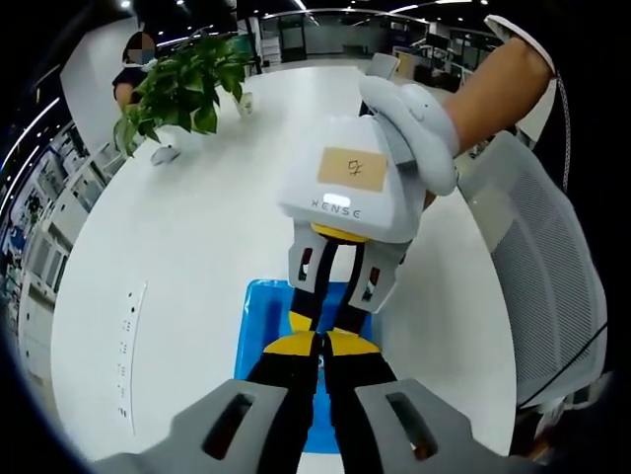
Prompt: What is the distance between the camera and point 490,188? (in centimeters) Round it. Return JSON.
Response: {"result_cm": 29}

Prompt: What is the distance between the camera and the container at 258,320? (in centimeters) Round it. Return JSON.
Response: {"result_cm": 20}

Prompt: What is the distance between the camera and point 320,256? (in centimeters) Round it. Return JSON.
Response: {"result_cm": 15}

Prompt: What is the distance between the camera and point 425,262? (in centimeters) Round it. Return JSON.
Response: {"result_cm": 26}

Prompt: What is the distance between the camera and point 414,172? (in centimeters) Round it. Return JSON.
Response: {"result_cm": 8}

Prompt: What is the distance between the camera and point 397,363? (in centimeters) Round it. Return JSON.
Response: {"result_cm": 19}

